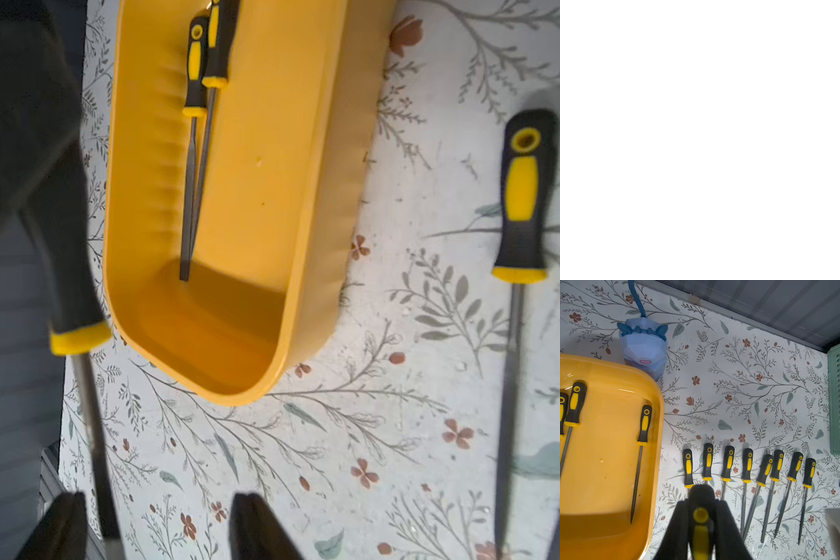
Is the spot at pixel x=541, y=396 farther from the camera than the storage box seen at x=292, y=183?
No.
Depth check: which is nearer the camera, the spot at pixel x=490, y=405 or the spot at pixel x=116, y=373?
The spot at pixel x=490, y=405.
Estimate how far from the lens the spot at pixel x=389, y=365 is.
Approx. 24.1cm.
Give an estimate of the distance between the spot at pixel x=469, y=541 and the storage box seen at x=292, y=183.
Approx. 18.9cm.
Would the spot at pixel x=66, y=499 be more than 5cm from the camera in this shot?
Yes.
